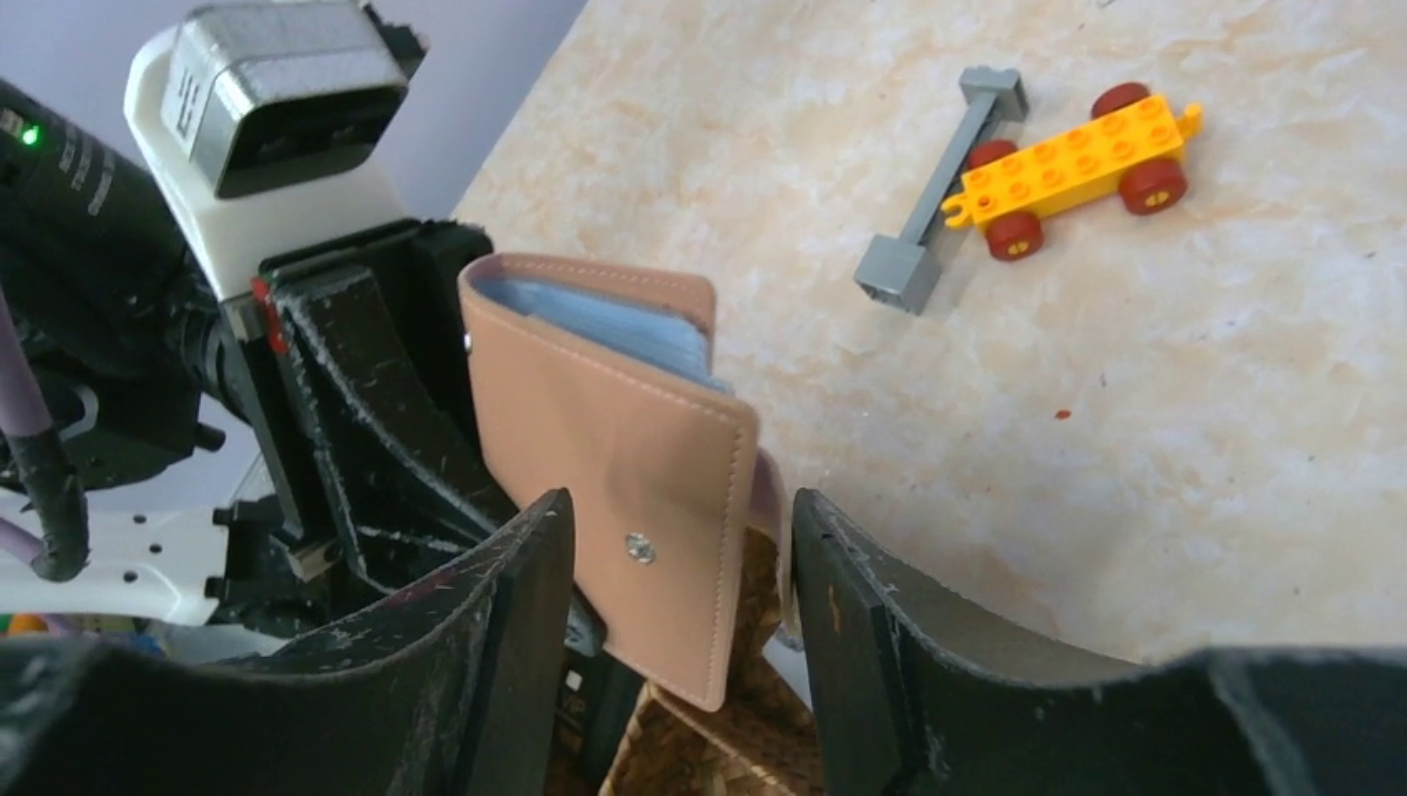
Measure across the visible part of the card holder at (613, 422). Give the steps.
True size ≈ 12.3 cm
Edges: (557, 257), (718, 707)
Size in the image = √((718 − 557)² + (707 − 257)²) = 478 px
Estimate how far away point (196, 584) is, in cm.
43.0
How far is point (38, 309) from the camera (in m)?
0.20
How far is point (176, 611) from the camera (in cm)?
42.8
